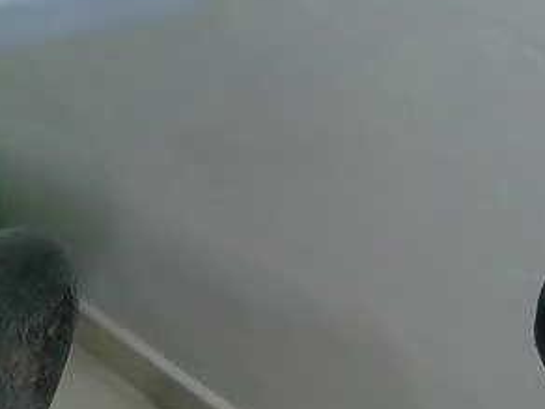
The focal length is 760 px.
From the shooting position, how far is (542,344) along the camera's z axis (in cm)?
10.4

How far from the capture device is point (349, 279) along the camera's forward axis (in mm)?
883

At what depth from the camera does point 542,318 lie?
0.103 m

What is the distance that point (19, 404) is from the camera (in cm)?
8.1

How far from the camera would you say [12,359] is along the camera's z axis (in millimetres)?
78
